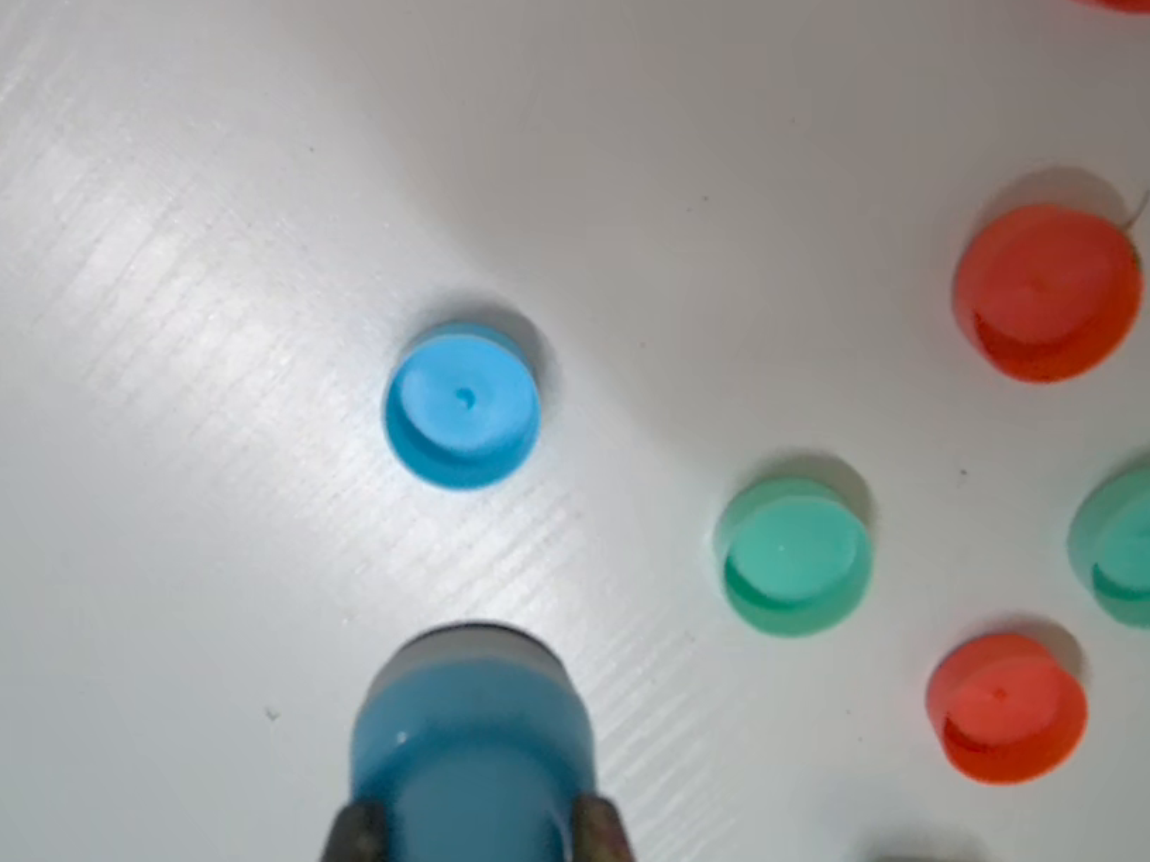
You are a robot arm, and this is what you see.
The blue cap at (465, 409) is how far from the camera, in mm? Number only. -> 161
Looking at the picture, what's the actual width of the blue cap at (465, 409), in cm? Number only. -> 2.6
